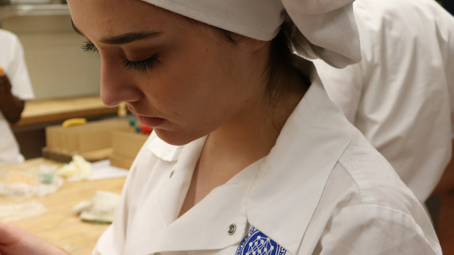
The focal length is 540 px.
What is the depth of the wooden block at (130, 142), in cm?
294.5
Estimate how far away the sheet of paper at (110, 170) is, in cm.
295.5
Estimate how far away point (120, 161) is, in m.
3.006
